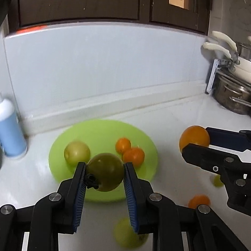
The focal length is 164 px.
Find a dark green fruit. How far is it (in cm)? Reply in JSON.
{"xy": [105, 172], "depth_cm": 10.5}
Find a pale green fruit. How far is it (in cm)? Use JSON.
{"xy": [77, 152], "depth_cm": 29.2}
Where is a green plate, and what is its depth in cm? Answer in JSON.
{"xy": [133, 136], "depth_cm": 37.5}
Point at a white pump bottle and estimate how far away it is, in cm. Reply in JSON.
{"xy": [6, 117], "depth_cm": 26.3}
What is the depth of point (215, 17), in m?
0.475
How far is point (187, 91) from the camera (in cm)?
57.0
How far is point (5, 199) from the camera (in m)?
0.244
